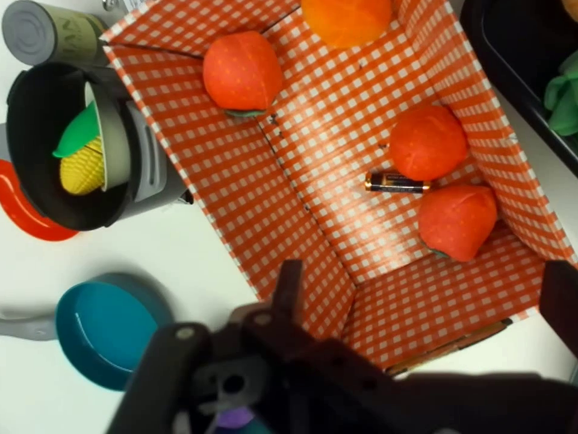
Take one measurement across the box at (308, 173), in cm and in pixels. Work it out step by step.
Real span ≈ 18.1 cm
Endpoints: (210, 223), (489, 83)
Apparent span = √((489 − 210)² + (223 − 83)²) = 312 px
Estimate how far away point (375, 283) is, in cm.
36.1
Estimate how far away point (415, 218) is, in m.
0.346
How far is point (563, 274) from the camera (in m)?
0.144
